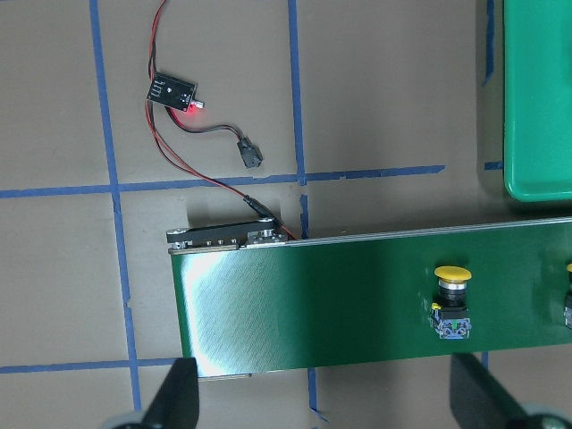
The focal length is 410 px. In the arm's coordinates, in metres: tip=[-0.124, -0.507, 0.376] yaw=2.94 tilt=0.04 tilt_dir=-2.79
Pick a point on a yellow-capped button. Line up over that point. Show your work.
Yellow-capped button: at (450, 273)
Going straight down, the gripper lands at: (292, 238)
Gap right in the image ~ 0.176 m
Gap up in the image ~ -0.038 m
Image right, in the arm's axes = (cos(yaw), sin(yaw)) = (cos(2.94), sin(2.94)) = (-0.980, 0.200)
Image up, in the arm's axes = (-sin(yaw), cos(yaw)) = (-0.200, -0.980)
Move = gap right * image right + gap up * image up = 0.176 * (-0.980, 0.200) + (-0.038) * (-0.200, -0.980) = (-0.165, 0.072) m
Goal = tip + move = (-0.124, -0.507) + (-0.165, 0.072) = (-0.289, -0.435) m
Distance to move = sqrt((-0.165)**2 + 0.072**2) = 0.180 m
Lined up already (within 0.02 m)? 0.180 >= 0.02, so no
